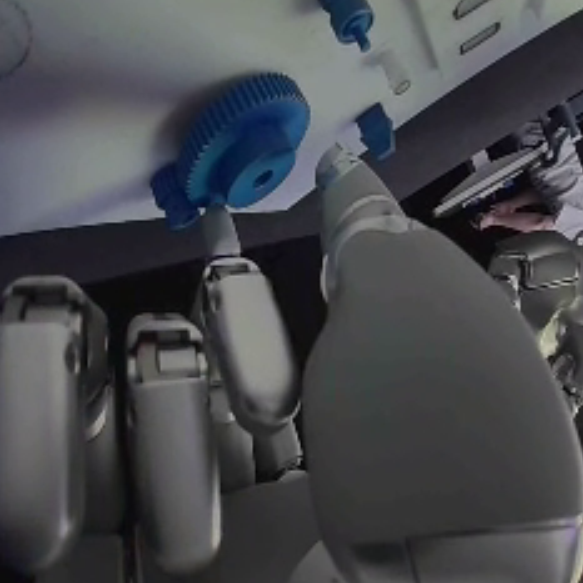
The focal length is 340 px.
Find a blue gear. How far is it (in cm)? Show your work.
Position in the image: (238, 151)
Endpoints: (188, 198), (298, 89)
Size in pixels = sqrt((298 - 188)^2 + (198 - 89)^2) = 155 px
True size ≈ 5.8 cm
Distance from the camera = focal length * true size / size in pixels = 340 * 5.8 / 155 = 12.7 cm
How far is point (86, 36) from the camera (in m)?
0.067
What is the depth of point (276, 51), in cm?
11.3
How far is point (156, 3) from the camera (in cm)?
7.1
